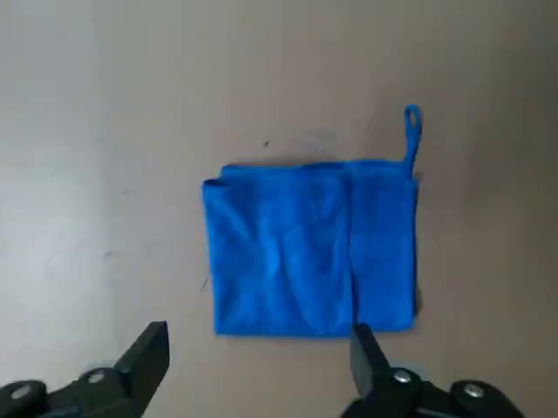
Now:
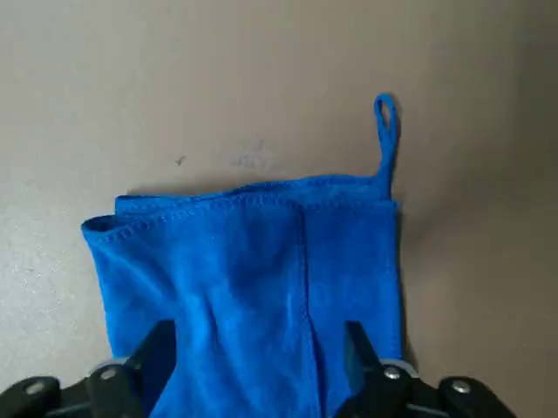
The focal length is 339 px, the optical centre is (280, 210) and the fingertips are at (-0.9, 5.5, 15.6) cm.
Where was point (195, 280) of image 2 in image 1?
[273, 228]
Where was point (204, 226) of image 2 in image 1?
[282, 191]
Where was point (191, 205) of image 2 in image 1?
[275, 175]
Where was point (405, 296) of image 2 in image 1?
[418, 246]
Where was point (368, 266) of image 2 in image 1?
[392, 226]
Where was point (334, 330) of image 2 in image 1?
[365, 270]
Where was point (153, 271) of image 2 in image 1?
[244, 219]
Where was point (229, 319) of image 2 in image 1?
[293, 257]
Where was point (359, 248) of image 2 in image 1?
[387, 212]
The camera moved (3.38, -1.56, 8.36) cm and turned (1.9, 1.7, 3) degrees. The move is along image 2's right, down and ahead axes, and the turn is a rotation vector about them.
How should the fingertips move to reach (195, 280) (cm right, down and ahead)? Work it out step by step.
Match in image 1: (273, 228)
Lens distortion: small
Without the rotation = (273, 228) rotated by (-1.9, -1.7, -3) degrees = (264, 240)
Shift in x = 264 - 195 = 69 px
Pixels from centre = 264 - 280 = -16 px
Depth = (focal length · move right - pixels from centre · move ahead) / shift = (339 · 3.38 - (-16) · 8.36) / 69 = (1145.82 - (-133.76)) / 69 = 1279.58 / 69 = 18.5 cm
Right of the camera = (x - centre x) · depth / focal length = (195 - 280) · 18.5 / 339 = -4.6 cm
Down from the camera = (y - centre y) · depth / focal length = (280 - 210) · 18.5 / 339 = 3.8 cm
Offset = (right, down, depth) - fingertips = (-4.6, 3.8, 18.5) - (-0.9, 5.5, 15.6) = (-3.7, -1.7, 2.9) cm
Between the fingers? no
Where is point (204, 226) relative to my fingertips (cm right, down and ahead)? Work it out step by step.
Match in image 1: (282, 191)
Lens distortion: small
Without the rotation = (282, 191) rotated by (-1.9, -1.7, -3) degrees = (271, 202)
Shift in x = 271 - 204 = 67 px
Pixels from centre = 271 - 280 = -9 px
Depth = (focal length · move right - pixels from centre · move ahead) / shift = (339 · 3.38 - (-9) · 8.36) / 67 = (1145.82 - (-75.24)) / 67 = 1221.06 / 67 = 18.2 cm
Right of the camera = (x - centre x) · depth / focal length = (204 - 280) · 18.2 / 339 = -4.1 cm
Down from the camera = (y - centre y) · depth / focal length = (226 - 210) · 18.2 / 339 = 0.9 cm
Offset = (right, down, depth) - fingertips = (-4.1, 0.9, 18.2) - (-0.9, 5.5, 15.6) = (-3.2, -4.6, 2.6) cm
Between the fingers? no
